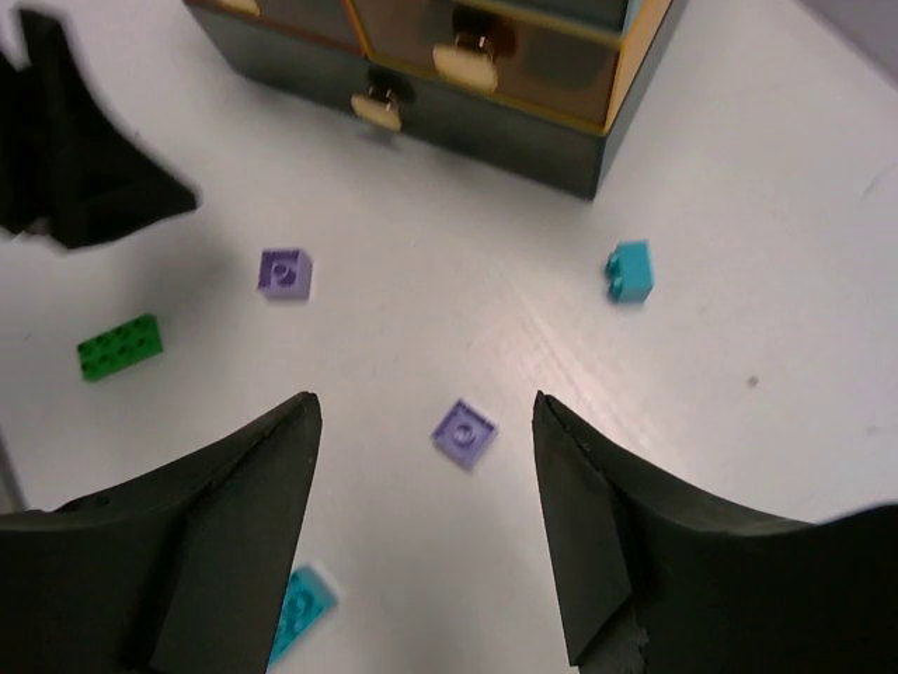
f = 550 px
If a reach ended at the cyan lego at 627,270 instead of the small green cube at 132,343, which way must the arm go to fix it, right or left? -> Left.
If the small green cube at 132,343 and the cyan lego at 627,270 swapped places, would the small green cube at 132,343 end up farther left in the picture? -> No.
